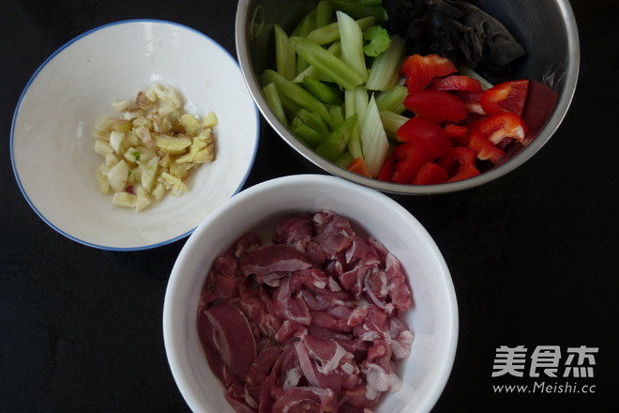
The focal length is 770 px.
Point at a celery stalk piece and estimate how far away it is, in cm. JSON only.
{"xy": [373, 139], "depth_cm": 47.5}
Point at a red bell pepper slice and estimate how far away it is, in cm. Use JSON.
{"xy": [436, 105], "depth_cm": 47.0}
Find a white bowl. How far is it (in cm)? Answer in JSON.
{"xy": [89, 99], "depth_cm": 53.1}
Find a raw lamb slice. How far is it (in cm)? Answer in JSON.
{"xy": [232, 337], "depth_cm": 42.6}
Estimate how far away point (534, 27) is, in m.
0.478
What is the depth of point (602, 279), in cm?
50.4
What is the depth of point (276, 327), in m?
0.438
